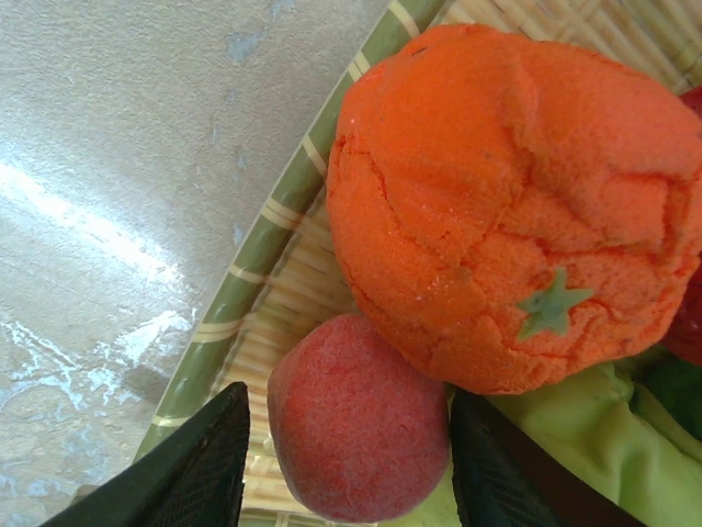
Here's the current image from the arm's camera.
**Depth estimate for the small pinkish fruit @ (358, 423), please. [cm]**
8.0 cm

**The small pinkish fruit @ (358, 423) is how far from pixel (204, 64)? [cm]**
8.0 cm

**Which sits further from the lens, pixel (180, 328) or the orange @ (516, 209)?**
pixel (180, 328)

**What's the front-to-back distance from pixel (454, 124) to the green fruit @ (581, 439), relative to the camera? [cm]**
2.9 cm

